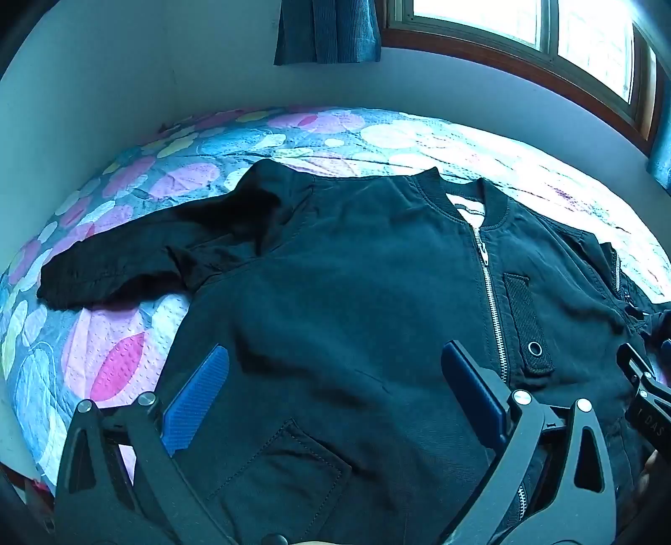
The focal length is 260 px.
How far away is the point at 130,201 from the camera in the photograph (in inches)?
13.69

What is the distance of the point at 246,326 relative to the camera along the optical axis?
16.6 centimetres

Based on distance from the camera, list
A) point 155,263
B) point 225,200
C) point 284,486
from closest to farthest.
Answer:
point 284,486
point 155,263
point 225,200

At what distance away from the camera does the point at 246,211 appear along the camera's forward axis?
25.5cm

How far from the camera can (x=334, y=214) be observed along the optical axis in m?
0.263

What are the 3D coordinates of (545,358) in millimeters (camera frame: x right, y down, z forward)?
(167, 69, 145)

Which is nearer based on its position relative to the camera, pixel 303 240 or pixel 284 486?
pixel 284 486

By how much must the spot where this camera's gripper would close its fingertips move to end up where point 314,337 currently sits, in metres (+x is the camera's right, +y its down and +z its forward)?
(-0.013, 0.009, 0.034)

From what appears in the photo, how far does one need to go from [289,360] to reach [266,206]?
6.31 inches

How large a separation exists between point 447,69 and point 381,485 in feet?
2.856

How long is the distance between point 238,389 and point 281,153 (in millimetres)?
389

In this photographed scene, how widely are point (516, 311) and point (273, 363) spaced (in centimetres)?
19.8

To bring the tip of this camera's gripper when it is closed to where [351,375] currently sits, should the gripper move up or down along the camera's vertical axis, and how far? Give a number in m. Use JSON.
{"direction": "down", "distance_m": 0.028}

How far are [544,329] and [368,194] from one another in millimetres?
233

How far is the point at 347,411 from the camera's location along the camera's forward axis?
13.2cm

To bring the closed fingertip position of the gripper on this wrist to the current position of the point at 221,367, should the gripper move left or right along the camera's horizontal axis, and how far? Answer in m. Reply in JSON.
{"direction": "left", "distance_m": 0.050}

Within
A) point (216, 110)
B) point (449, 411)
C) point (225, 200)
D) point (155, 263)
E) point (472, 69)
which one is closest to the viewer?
point (449, 411)

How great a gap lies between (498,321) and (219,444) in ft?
0.715

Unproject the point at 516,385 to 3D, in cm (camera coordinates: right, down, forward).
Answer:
(13.1, 8.2, 13.8)

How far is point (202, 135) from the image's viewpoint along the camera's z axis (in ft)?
1.776

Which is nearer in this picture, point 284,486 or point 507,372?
point 284,486

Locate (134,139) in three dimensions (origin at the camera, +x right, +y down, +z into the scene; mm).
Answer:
(-750, -495, 649)

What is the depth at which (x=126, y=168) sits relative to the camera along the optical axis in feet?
1.578

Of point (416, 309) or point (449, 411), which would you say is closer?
point (449, 411)

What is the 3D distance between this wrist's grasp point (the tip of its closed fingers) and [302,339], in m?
0.039

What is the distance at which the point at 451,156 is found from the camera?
38.8 centimetres

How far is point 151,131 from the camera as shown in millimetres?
713
